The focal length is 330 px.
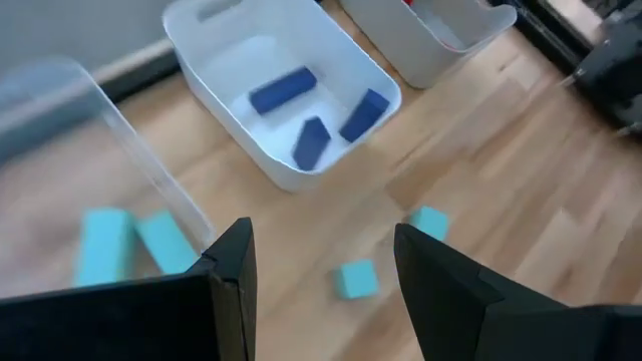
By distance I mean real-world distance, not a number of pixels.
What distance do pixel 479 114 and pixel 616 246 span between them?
0.241 meters

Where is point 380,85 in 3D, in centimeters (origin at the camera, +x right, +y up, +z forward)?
(5.7, 9.6, 32.0)

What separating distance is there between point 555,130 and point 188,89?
489 millimetres

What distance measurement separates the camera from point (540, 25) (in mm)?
508

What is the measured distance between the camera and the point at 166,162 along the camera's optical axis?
315mm

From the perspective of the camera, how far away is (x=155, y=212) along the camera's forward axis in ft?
0.979

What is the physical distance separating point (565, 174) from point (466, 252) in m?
0.203

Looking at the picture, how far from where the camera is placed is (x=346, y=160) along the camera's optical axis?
0.363 metres

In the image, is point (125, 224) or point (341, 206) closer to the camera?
point (125, 224)

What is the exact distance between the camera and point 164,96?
0.337m

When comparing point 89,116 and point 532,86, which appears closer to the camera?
point 89,116

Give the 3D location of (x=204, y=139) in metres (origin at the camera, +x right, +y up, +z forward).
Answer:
(-0.122, 0.045, 0.333)

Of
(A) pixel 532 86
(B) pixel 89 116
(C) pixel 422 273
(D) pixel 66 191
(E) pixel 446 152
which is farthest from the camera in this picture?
(A) pixel 532 86

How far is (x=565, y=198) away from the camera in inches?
16.56

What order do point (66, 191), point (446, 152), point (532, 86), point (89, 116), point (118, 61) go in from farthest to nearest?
point (532, 86)
point (446, 152)
point (118, 61)
point (89, 116)
point (66, 191)

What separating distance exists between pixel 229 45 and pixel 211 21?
0.045 meters

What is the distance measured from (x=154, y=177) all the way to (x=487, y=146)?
1.283ft

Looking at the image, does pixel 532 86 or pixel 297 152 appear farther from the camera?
pixel 532 86

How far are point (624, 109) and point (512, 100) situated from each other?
6.99 inches

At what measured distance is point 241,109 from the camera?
0.351 metres

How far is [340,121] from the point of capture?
376 mm

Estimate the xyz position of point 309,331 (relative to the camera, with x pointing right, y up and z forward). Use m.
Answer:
(-0.013, -0.135, 0.296)

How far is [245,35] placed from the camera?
37.2 cm
